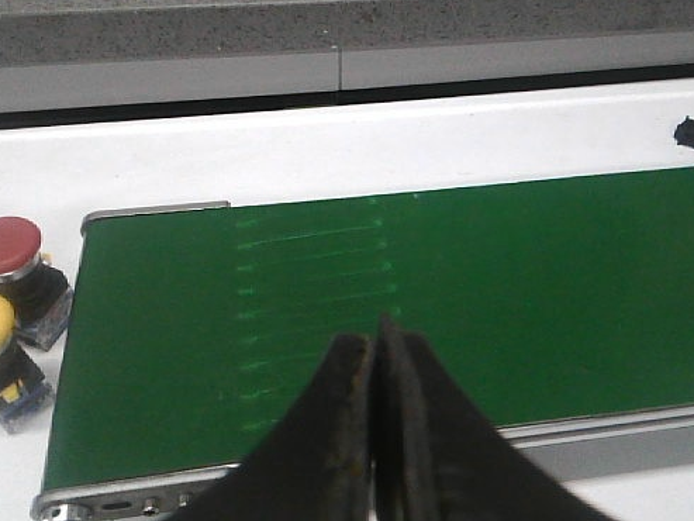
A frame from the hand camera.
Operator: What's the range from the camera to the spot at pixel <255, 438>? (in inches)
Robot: ~12.0 in
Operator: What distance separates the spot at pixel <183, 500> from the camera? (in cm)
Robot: ~29.6 cm
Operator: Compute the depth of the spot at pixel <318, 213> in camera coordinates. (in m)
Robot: ~0.387 m
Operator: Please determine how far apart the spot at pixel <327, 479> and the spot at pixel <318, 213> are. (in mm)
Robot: ~319 mm
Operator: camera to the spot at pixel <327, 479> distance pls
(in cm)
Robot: ~7.2 cm
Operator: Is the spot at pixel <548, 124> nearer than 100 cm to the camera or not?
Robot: yes
